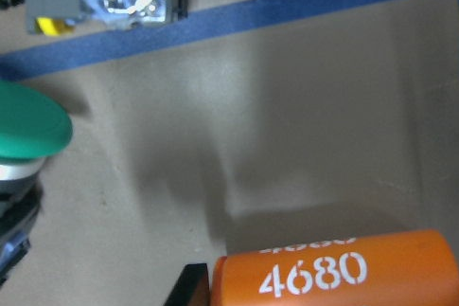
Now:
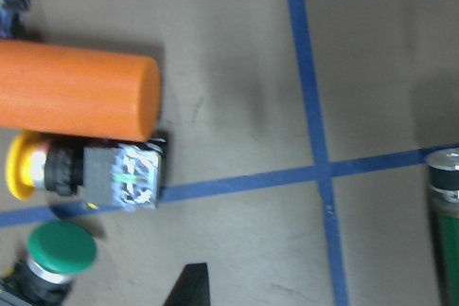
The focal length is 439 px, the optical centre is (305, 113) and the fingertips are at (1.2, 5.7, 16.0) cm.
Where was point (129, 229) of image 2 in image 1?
[129, 97]
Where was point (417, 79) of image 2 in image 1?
out of view
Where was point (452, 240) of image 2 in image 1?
out of view
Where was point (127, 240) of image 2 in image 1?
[127, 117]
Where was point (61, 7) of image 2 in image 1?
out of view
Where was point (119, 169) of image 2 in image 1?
out of view
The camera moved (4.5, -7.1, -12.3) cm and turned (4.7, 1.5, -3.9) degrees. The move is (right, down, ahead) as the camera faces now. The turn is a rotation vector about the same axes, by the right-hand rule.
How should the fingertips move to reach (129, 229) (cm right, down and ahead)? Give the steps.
Same point in image 1: (129, 97)
Lens distortion: small
Without the rotation = (129, 97) rotated by (-4.7, -1.5, 3.9) degrees = (116, 121)
Disparity in y = 121 − 229 = -108 px
Pixels from centre = 121 − 113 = 8 px
Depth = (focal length × move down − pixels from centre × move ahead) / disparity = (439 × (-7.1) − 8 × (-12.3)) / (-108) = (-3116.9 − (-98.4)) / (-108) = -3018.5 / (-108) = 27.9 cm
Right of the camera = (x − centre x) × depth / focal length = (129 − 305) × 27.9 / 439 = -11.2 cm
Down from the camera = (y − centre y) × depth / focal length = (229 − 113) × 27.9 / 439 = 7.4 cm
From the fingertips = (right, down, depth) − fingertips = (-11.2, 7.4, 27.9) − (1.2, 5.7, 16.0) = (-12.4, 1.7, 11.9) cm
Is that point where the fingertips would close? no
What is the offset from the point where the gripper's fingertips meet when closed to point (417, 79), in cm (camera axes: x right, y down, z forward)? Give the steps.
Same point in image 1: out of view, so can't triangulate
Estimated depth ≈ 27.5 cm
Right of the camera = (x − centre x) × depth / focal length = (417 − 305) × 27.5 / 439 = 7.0 cm
Down from the camera = (y − centre y) × depth / focal length = (79 − 113) × 27.5 / 439 = -2.1 cm
From the fingertips = (right, down, depth) − fingertips = (7.0, -2.1, 27.5) − (1.2, 5.7, 16.0) = (5.8, -7.8, 11.5) cm
Is that point where the fingertips would close? no
